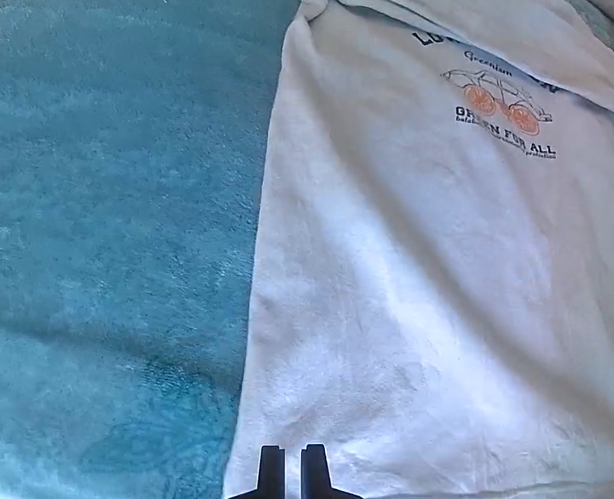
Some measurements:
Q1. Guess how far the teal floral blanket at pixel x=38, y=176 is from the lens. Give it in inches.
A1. 7.7 inches

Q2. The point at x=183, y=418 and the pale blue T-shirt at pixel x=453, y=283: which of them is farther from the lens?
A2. The pale blue T-shirt at pixel x=453, y=283

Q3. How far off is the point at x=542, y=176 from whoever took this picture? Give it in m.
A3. 0.277 meters

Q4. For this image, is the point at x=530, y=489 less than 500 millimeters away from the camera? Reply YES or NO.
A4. YES

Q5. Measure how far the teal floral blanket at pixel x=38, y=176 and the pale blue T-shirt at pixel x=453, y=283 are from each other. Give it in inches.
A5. 8.9 inches

